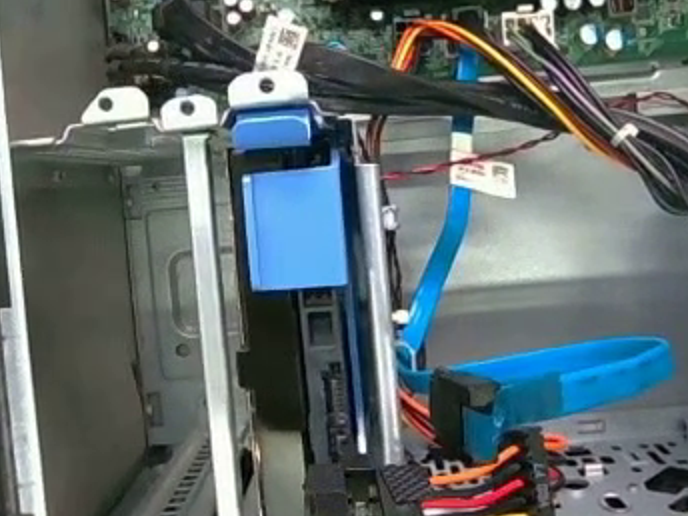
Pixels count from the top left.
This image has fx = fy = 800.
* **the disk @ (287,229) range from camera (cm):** 17.4
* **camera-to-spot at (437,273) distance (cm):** 26.5
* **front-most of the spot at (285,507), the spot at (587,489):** spot at (285,507)
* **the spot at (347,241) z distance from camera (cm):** 17.9
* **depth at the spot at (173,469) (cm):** 29.4
